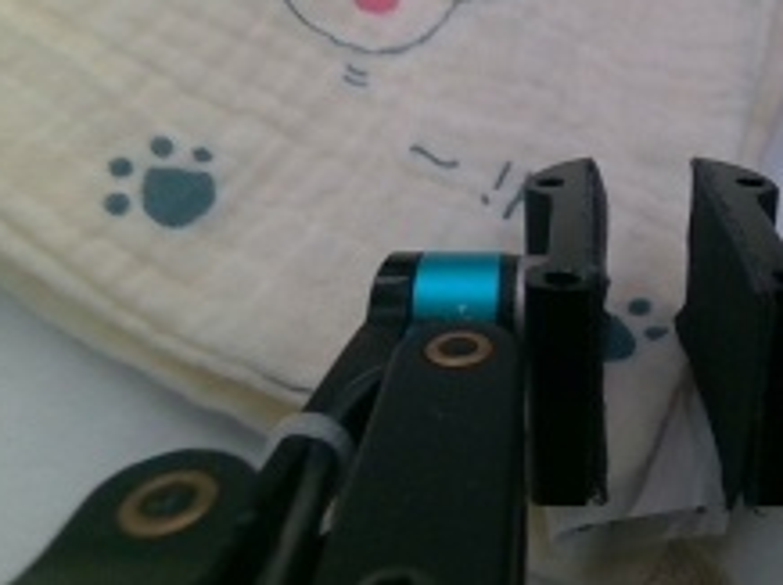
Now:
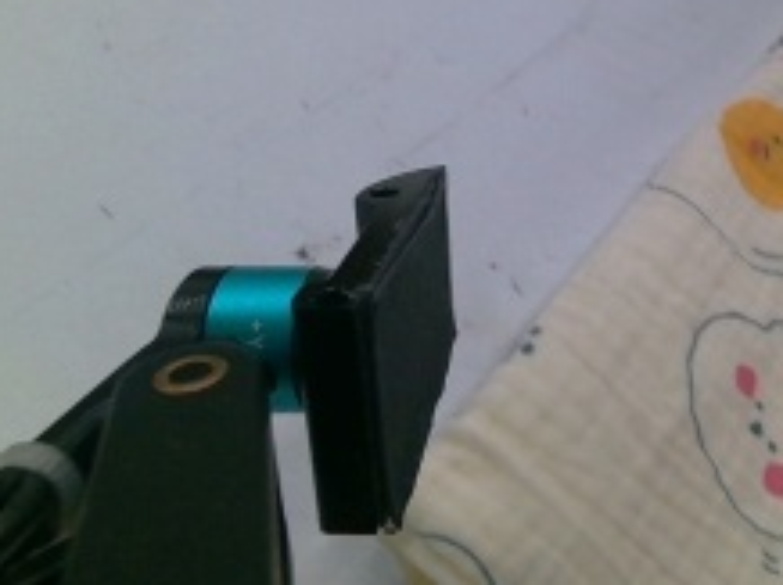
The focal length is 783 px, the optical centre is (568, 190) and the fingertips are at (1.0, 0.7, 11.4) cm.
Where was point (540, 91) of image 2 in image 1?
out of view
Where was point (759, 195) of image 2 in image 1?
out of view
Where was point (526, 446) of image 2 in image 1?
out of view
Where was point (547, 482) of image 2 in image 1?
out of view
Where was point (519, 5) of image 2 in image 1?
out of view
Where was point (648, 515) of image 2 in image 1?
[160, 29]
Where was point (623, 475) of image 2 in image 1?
out of view
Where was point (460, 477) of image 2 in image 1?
out of view
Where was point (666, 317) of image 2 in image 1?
out of view
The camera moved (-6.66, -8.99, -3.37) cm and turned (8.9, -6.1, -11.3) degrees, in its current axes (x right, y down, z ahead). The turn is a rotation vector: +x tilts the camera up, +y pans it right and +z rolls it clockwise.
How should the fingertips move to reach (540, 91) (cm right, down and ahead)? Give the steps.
Same point in image 1: out of view, so can't triangulate
Depth by eye ≈ 27.0 cm
Right of the camera = (x - centre x) · depth / focal length = (540 - 568) · 27.0 / 783 = -1.0 cm
Down from the camera = (y - centre y) · depth / focal length = (91 - 190) · 27.0 / 783 = -3.4 cm
From the fingertips = (right, down, depth) - fingertips = (-1.0, -3.4, 27.0) - (1.0, 0.7, 11.4) = (-2.0, -4.1, 15.6) cm
Between the fingers? no
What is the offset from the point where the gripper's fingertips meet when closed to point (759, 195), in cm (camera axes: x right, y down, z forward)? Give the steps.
Same point in image 1: out of view, so can't triangulate
Depth by eye ≈ 22.9 cm
Right of the camera = (x - centre x) · depth / focal length = (759 - 568) · 22.9 / 783 = 5.6 cm
Down from the camera = (y - centre y) · depth / focal length = (195 - 190) · 22.9 / 783 = 0.1 cm
From the fingertips = (right, down, depth) - fingertips = (5.6, 0.1, 22.9) - (1.0, 0.7, 11.4) = (4.6, -0.6, 11.5) cm
Between the fingers? no
